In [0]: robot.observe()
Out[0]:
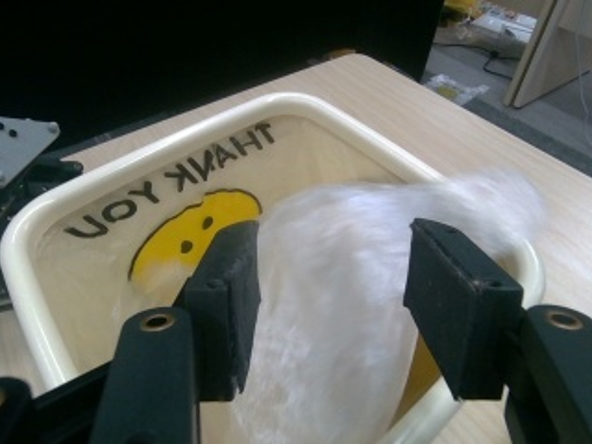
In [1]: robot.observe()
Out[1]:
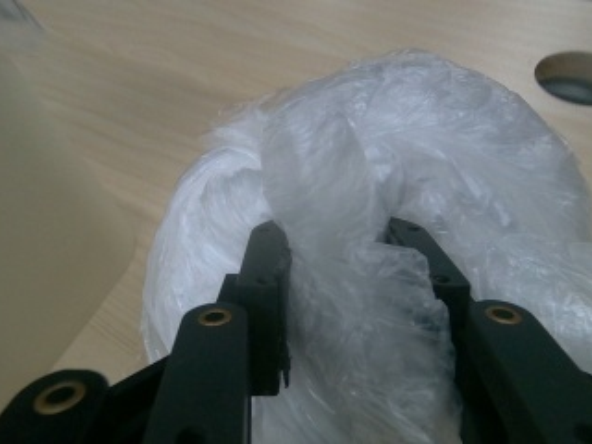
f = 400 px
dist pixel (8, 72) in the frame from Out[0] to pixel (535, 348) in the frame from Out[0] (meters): 1.037
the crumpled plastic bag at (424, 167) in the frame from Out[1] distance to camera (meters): 0.118
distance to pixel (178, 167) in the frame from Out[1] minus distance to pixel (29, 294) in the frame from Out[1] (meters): 0.079
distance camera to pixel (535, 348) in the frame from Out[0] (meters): 0.063
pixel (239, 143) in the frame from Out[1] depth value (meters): 0.134
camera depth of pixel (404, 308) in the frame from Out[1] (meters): 0.077
